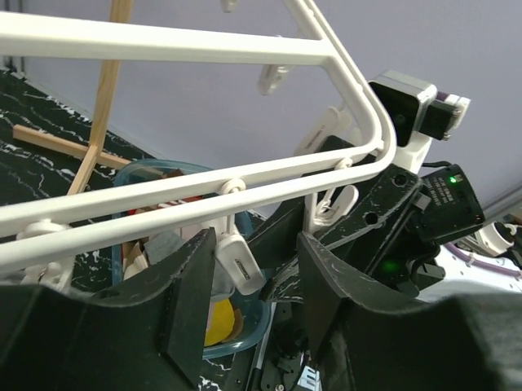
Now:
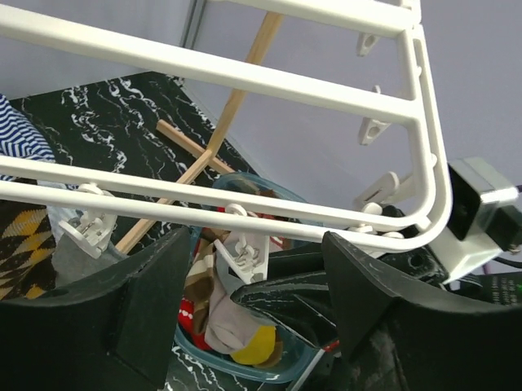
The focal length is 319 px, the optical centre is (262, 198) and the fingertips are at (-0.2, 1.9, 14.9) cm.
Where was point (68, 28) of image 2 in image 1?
out of view
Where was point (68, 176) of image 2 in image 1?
[4, 221]
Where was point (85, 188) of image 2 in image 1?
[39, 229]
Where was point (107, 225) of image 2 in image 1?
[65, 267]
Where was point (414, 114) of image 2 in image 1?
[328, 52]
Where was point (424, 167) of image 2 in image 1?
[358, 97]
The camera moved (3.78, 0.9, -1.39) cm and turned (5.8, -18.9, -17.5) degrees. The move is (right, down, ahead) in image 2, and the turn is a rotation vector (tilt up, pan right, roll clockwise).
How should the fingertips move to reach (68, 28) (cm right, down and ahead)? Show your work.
In image 1: out of view, so can't triangulate
Depth by eye ≈ 16.1 cm
Right of the camera ≈ -9.9 cm
Down from the camera ≈ -8.7 cm
Offset = (right, down, depth) − fingertips = (-9.9, -8.7, 16.1) − (-0.2, 1.9, 14.9) = (-9.7, -10.6, 1.2) cm
Would closing now pinch that exact spot? no
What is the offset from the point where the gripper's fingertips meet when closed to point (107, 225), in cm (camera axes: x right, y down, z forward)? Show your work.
In image 1: (65, 267)
Lens distortion: small
With the camera's turn undone = (65, 267) rotated by (-5.8, 18.9, 17.5) degrees = (172, 249)
Parallax in x = 172 − 107 = 65 px
Pixels from centre = 172 − 262 = -90 px
Depth = (focal length × move right − pixels from centre × move ahead) / parallax = (319 × 3.78 − (-90) × (-1.39)) / 65 = (1205.82 − 125.1) / 65 = 1080.72 / 65 = 16.6 cm
Right of the camera = (x − centre x) × depth / focal length = (107 − 262) × 16.6 / 319 = -8.1 cm
Down from the camera = (y − centre y) × depth / focal length = (225 − 198) × 16.6 / 319 = 1.4 cm
Offset = (right, down, depth) − fingertips = (-8.1, 1.4, 16.6) − (-0.2, 1.9, 14.9) = (-7.9, -0.5, 1.7) cm
Would closing now pinch that exact spot? no
